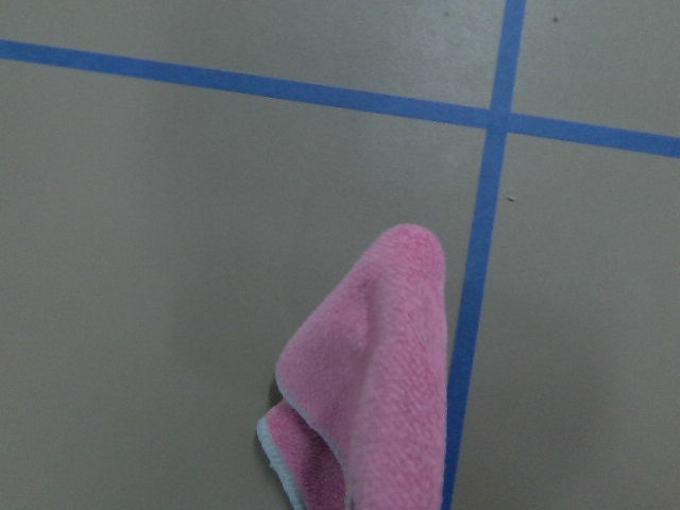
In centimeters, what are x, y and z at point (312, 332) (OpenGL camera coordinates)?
(-1.2, -3.5, -21.6)

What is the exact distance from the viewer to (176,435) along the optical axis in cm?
22.8

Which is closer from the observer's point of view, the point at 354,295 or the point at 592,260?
the point at 354,295

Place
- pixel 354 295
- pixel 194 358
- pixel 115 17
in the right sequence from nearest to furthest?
pixel 354 295, pixel 194 358, pixel 115 17

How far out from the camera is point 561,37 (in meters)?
0.24

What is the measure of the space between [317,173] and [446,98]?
0.07 m

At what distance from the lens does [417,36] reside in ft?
0.81

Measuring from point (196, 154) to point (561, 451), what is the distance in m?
0.22

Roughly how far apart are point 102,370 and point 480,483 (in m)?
0.18

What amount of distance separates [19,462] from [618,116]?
0.33 meters

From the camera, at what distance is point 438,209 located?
237 mm

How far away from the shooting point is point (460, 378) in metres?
0.23

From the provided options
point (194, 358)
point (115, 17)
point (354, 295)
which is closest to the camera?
point (354, 295)

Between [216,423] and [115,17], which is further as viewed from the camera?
[115,17]

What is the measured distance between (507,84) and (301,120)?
10.3 cm

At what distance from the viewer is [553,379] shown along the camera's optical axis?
227mm

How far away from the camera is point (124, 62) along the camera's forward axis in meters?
0.25

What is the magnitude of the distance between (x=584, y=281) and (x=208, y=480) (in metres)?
0.20

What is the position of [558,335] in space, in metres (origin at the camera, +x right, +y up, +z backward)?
(0.101, -0.038, -0.229)

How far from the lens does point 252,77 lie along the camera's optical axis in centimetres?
24.6

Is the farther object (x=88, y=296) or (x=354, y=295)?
(x=88, y=296)

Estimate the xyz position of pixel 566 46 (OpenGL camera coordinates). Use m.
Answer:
(0.112, 0.103, -0.244)

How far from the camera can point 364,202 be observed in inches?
9.36
